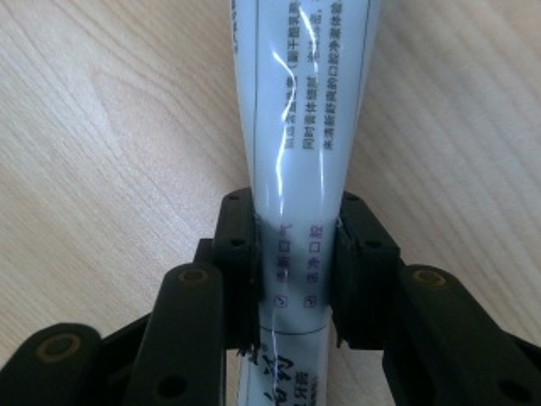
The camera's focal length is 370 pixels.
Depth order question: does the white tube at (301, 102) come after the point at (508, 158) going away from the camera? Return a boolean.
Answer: False
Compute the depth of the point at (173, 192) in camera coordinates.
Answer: 0.128m
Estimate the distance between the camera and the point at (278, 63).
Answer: 0.072m
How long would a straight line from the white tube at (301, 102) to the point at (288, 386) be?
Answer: 0.070m
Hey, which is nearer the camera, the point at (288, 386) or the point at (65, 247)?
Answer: The point at (288, 386)
